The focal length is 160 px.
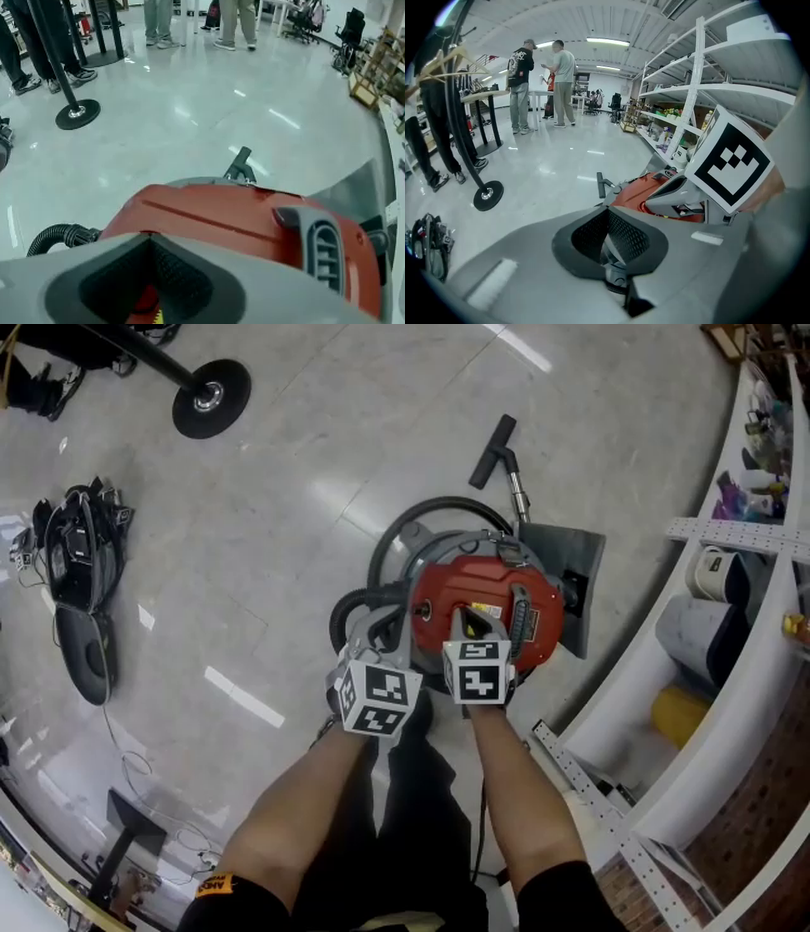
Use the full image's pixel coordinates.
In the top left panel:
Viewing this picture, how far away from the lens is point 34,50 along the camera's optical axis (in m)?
0.604

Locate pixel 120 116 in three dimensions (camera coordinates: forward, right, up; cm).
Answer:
(79.6, -44.0, 25.3)

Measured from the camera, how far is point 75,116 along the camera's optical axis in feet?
2.388

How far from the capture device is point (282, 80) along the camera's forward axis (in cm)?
136.6

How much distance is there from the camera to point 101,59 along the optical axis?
132.0cm

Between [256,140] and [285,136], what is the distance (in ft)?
0.626

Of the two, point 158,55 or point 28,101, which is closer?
point 28,101

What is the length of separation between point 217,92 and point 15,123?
4.760 feet

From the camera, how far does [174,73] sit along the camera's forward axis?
1188 mm

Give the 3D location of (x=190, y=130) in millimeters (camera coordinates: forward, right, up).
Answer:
(798, -58, 153)

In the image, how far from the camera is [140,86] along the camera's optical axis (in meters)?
1.016

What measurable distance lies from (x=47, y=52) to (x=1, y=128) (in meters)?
0.560

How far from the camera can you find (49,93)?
34.45 inches

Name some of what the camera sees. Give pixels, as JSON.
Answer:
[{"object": "grey vented handle", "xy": [325, 250]}, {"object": "red housing", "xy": [238, 216]}]

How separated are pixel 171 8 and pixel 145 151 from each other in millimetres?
1738

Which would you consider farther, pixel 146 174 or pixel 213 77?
pixel 213 77

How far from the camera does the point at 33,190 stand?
0.453 metres

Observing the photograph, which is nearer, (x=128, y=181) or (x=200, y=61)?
(x=128, y=181)
